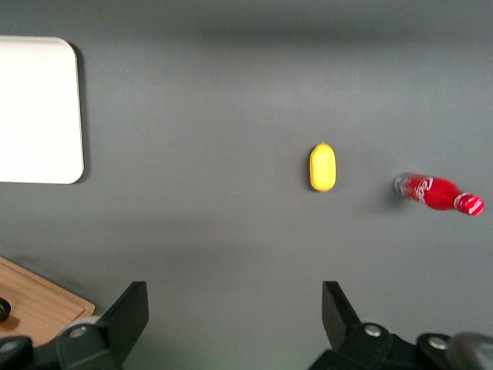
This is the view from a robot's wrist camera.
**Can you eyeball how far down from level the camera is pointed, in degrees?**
approximately 80 deg

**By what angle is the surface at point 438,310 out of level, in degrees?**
approximately 0 deg

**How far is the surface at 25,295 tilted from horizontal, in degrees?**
approximately 83 deg

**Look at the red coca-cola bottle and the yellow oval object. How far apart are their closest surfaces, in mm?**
approximately 126 millimetres

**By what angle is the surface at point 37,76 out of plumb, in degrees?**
approximately 90 deg

